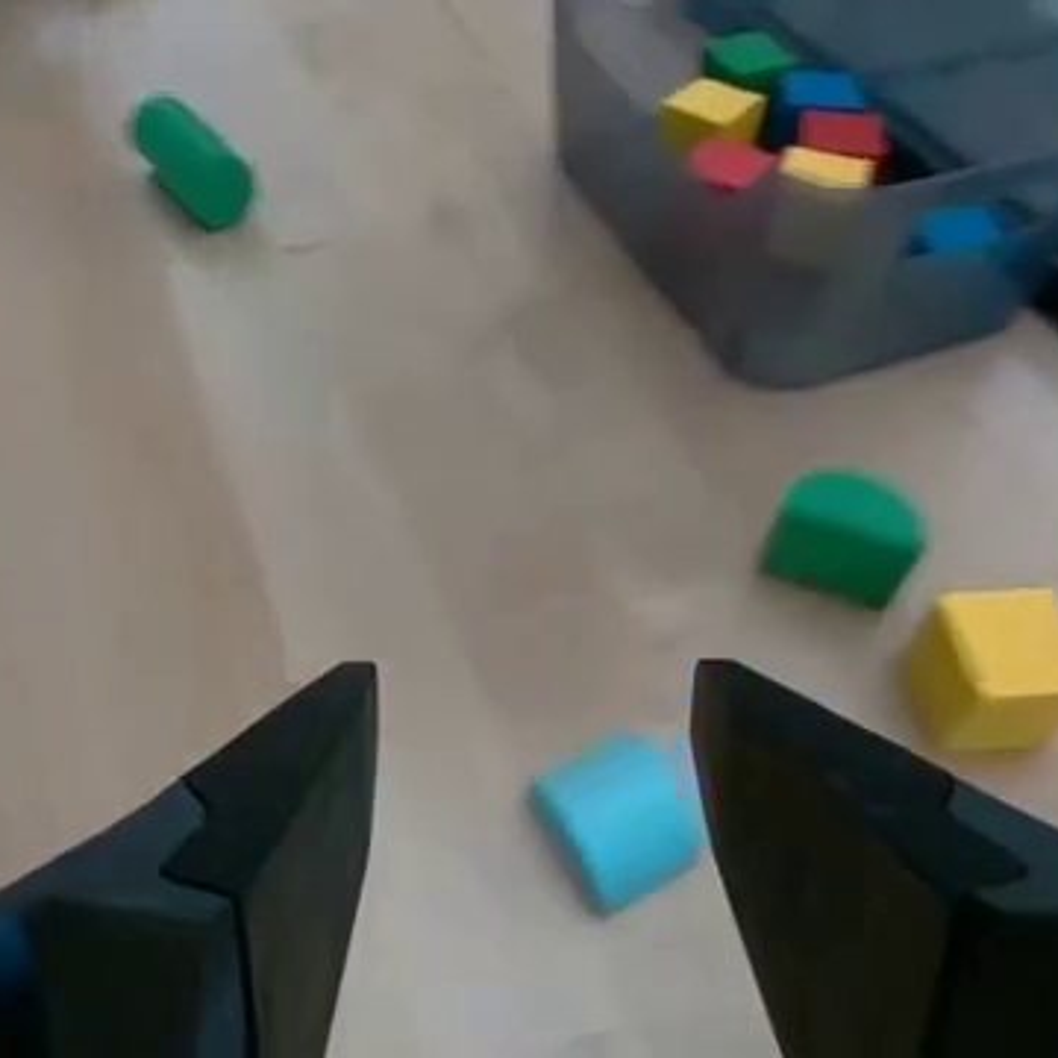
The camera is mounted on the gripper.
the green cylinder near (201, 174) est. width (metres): 0.03
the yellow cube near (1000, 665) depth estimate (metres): 0.23
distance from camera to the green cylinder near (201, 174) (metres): 0.37
